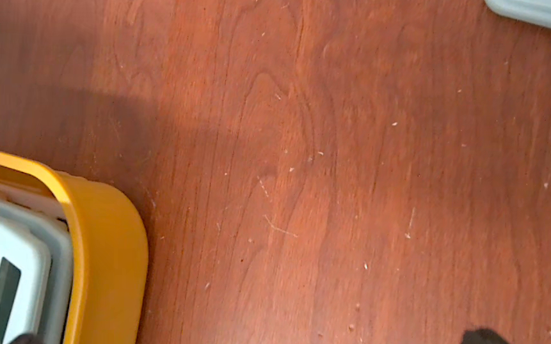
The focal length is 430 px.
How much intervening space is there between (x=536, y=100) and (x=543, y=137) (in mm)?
15

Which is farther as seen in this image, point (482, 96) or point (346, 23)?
point (346, 23)

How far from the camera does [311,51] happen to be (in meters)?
0.224

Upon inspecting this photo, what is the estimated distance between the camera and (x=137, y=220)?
243mm

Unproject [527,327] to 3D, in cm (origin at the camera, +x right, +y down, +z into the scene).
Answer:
(10.0, 5.6, 18.5)

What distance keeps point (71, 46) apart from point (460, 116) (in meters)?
0.254

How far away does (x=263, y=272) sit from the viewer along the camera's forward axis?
22.7 cm

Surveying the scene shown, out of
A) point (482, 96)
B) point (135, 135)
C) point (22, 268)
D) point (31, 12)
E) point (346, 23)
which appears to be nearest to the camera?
point (22, 268)

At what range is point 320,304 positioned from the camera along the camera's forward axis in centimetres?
21.6

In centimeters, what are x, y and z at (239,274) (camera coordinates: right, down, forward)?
(-1.9, 4.8, 23.3)

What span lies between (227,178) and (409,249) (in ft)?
0.322

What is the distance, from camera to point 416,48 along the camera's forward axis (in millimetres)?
204

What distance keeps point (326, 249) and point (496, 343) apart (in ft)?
0.392

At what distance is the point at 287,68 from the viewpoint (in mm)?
228

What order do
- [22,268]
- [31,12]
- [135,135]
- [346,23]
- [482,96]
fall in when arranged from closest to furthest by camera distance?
[22,268]
[482,96]
[346,23]
[135,135]
[31,12]

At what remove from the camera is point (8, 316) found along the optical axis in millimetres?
177

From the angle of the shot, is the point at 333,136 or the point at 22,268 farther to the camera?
the point at 333,136

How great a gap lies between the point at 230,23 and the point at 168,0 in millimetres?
50

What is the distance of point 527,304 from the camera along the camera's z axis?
18.5 cm

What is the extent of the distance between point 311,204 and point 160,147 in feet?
0.324

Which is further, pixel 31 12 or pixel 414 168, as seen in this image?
pixel 31 12

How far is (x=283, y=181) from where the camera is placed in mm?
226

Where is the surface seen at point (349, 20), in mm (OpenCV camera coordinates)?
(38, -74, 217)
